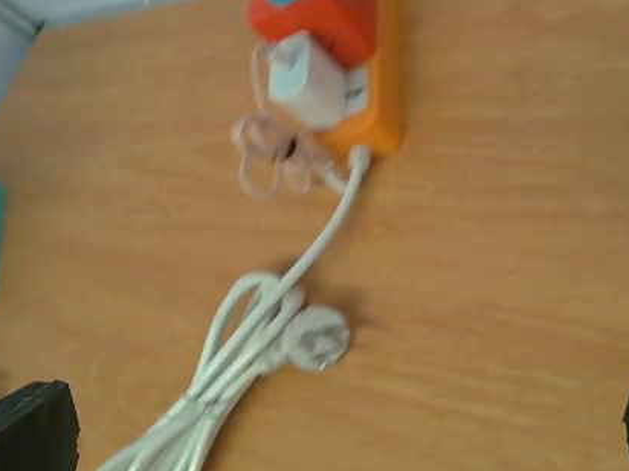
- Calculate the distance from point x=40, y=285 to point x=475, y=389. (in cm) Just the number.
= 41.5
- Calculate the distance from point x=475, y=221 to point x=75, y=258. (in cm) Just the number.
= 36.4
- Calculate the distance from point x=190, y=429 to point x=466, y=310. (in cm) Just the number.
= 17.0
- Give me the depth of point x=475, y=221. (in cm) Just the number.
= 32.2
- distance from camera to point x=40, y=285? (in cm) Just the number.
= 54.9
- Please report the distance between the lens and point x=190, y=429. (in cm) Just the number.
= 35.0
